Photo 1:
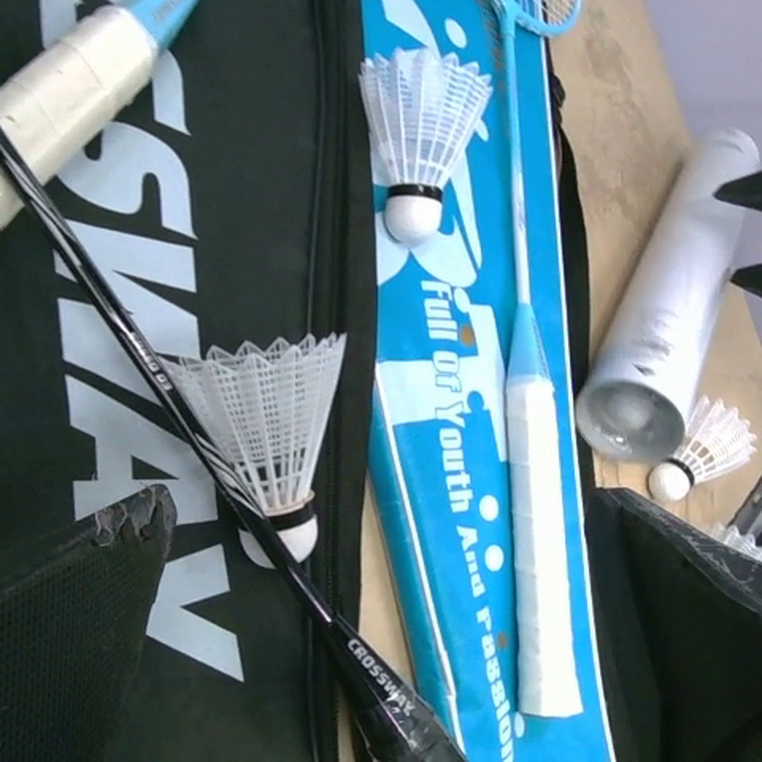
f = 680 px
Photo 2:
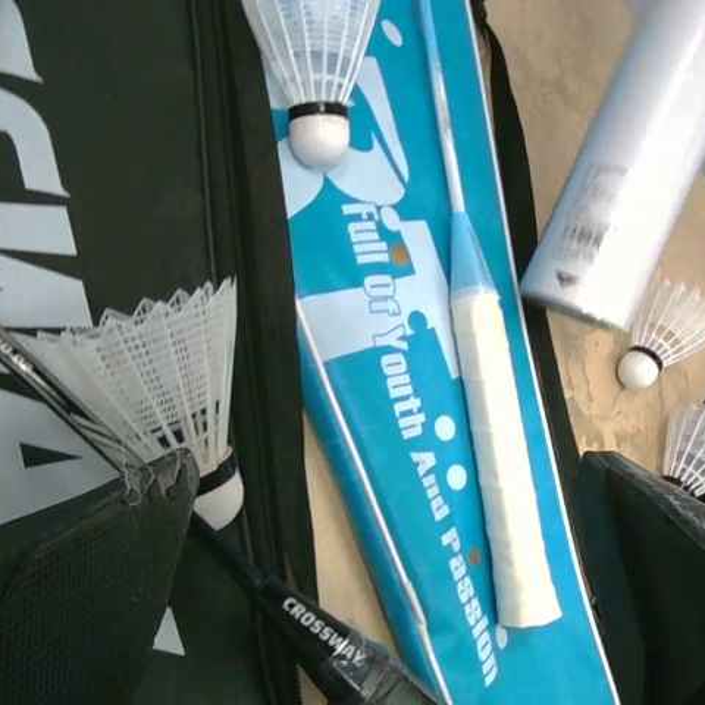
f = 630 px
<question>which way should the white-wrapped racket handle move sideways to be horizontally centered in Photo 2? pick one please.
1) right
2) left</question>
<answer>2</answer>
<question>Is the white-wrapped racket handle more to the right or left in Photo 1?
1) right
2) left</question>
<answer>1</answer>
